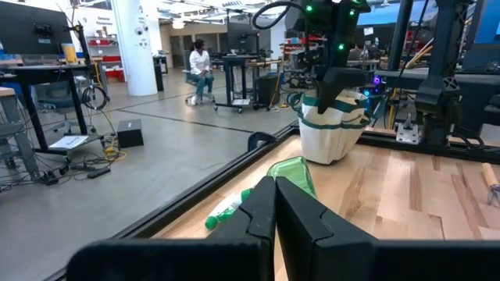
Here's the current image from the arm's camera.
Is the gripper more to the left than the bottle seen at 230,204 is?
No
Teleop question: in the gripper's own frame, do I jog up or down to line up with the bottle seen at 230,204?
You'd move down.
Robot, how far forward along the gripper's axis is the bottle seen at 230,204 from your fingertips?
About 250 millimeters along the axis.
